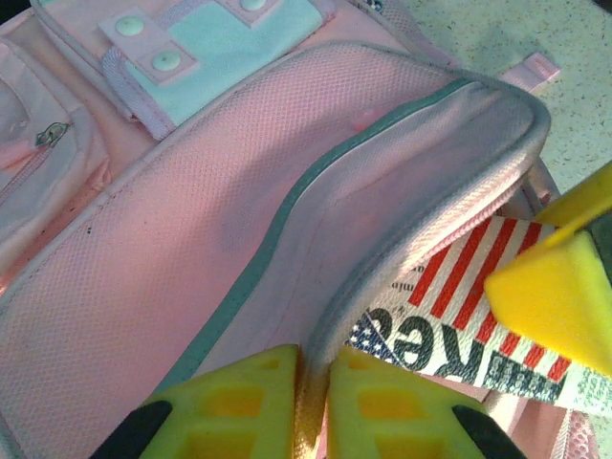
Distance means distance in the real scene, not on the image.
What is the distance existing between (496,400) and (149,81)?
0.701ft

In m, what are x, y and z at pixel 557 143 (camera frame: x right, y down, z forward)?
(0.198, -0.067, 0.290)

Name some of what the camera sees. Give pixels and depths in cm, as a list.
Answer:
- backpack (191, 269): 16.3 cm
- pencil case (459, 292): 13.3 cm

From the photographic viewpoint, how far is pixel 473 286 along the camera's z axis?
0.132 meters

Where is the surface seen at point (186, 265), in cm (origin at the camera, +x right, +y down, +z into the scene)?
(-5.2, 1.6, 16.3)

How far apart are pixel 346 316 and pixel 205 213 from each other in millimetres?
104

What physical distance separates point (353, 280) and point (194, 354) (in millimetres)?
87

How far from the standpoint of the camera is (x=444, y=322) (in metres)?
0.131

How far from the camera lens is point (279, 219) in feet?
0.507

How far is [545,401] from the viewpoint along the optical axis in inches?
4.95

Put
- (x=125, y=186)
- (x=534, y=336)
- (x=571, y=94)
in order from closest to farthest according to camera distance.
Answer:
(x=534, y=336) < (x=125, y=186) < (x=571, y=94)

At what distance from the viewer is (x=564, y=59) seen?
1.025 feet

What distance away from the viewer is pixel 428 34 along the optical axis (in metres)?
0.324

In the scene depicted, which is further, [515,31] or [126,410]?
[515,31]

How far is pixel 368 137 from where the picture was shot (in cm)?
15.4

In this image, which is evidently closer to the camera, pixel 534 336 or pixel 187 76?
pixel 534 336

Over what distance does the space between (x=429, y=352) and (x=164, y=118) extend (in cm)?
15.5

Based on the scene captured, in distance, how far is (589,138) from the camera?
0.291m
